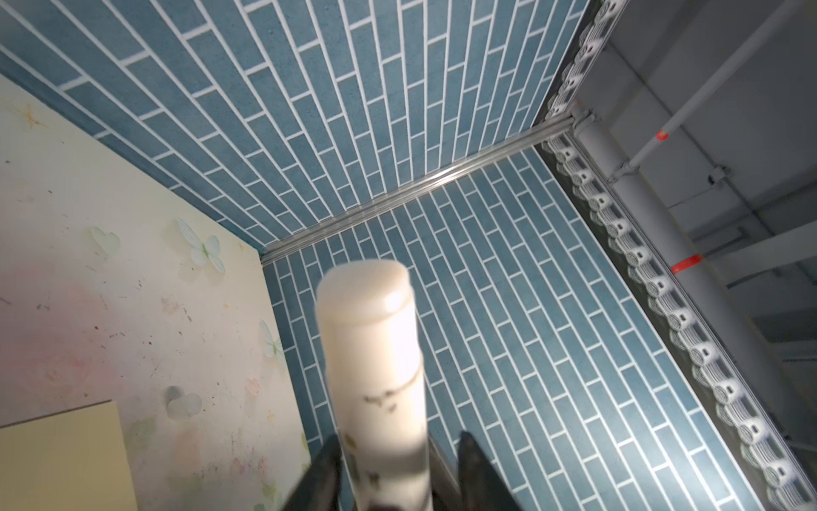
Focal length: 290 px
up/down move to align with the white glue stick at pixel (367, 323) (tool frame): 54 mm up.
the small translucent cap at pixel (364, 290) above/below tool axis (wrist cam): 59 mm up.
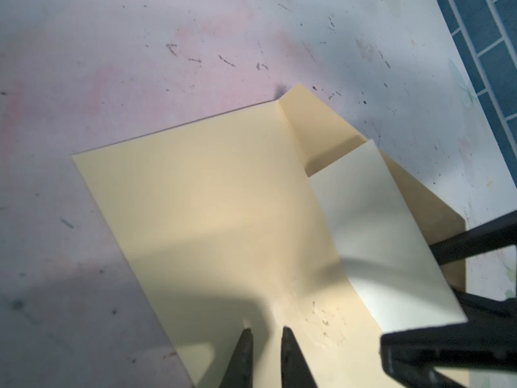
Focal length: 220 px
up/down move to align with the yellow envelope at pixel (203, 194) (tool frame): 47 mm up.
